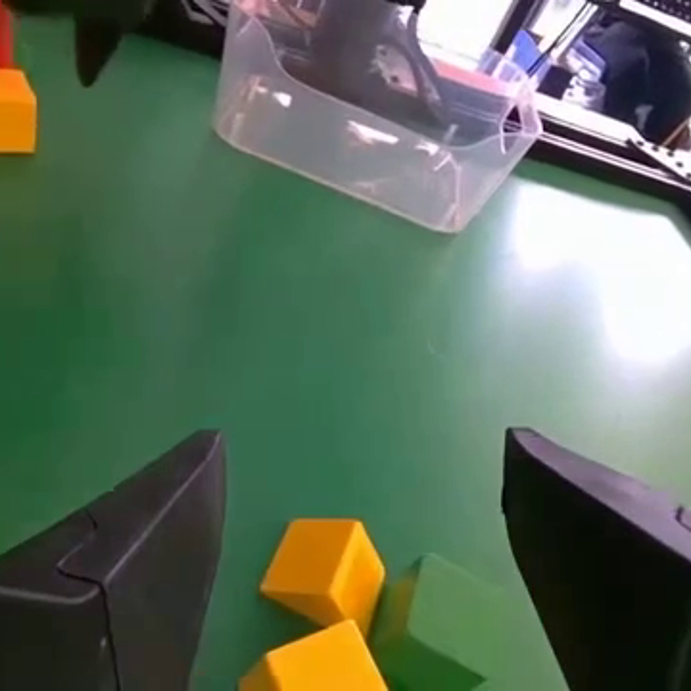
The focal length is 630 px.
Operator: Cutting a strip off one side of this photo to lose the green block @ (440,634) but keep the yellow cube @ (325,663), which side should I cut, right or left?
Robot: right
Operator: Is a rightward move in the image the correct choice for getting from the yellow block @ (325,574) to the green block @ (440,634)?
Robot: yes
